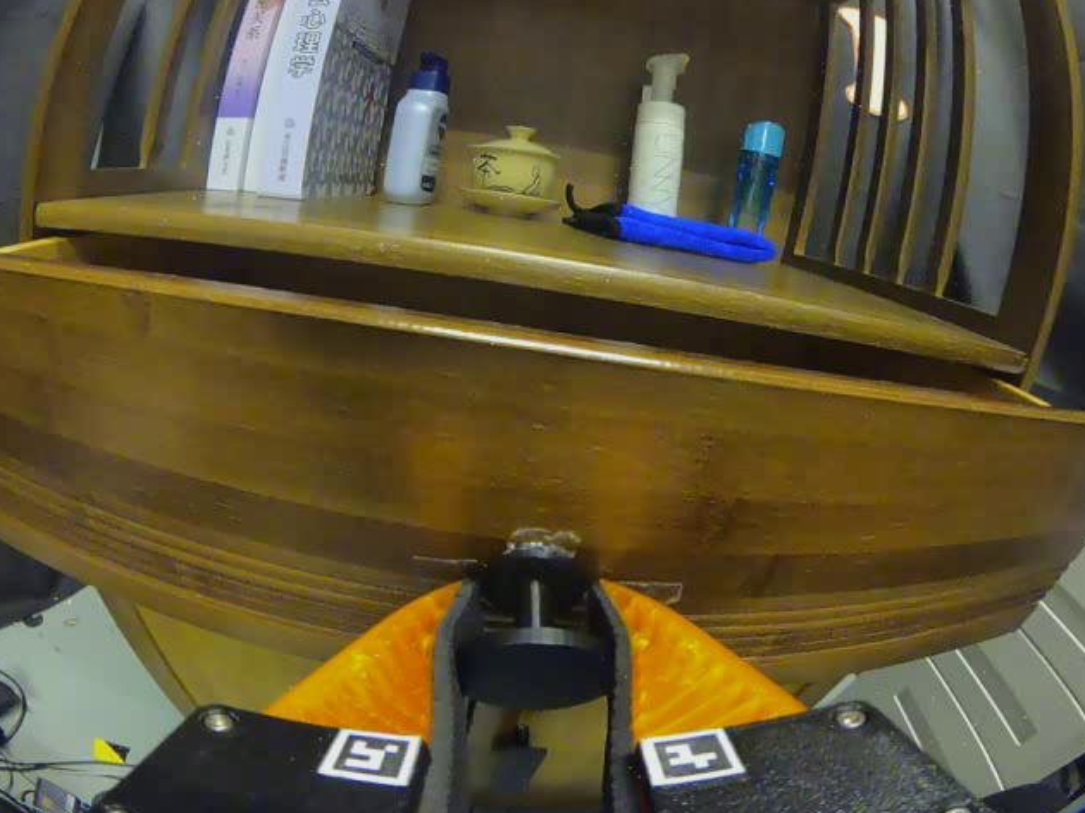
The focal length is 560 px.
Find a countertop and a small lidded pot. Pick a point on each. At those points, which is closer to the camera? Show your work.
Countertop: pixel (517, 255), depth: about 22.0 cm
Small lidded pot: pixel (514, 169), depth: about 40.3 cm
Comparison: 22.0 < 40.3
Answer: countertop
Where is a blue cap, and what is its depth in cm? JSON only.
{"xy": [431, 74], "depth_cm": 36.8}
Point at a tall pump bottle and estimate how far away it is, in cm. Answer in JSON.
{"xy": [660, 140], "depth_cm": 43.1}
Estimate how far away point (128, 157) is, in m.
0.261
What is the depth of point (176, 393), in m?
0.130
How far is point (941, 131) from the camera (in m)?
0.299
